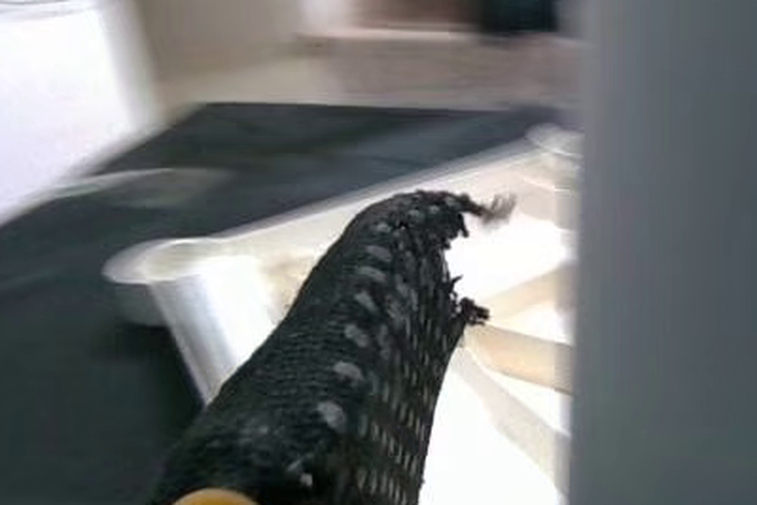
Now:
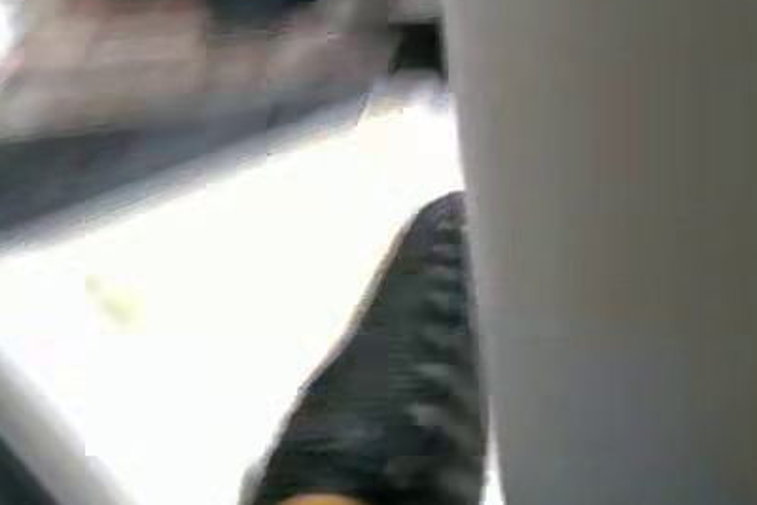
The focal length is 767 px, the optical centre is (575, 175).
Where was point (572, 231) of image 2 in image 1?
out of view
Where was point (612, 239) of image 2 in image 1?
out of view
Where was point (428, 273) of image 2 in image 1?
on the gripper
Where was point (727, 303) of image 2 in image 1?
out of view
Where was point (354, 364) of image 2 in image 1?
on the gripper
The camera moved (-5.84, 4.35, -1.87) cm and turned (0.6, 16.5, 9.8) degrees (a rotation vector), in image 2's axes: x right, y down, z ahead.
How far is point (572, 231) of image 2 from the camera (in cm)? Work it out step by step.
Match in image 1: out of view, so can't triangulate
Depth by eye ≈ 5.9 cm
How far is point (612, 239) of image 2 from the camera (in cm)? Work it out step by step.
Match in image 1: out of view, so can't triangulate
Depth by eye ≈ 5.8 cm
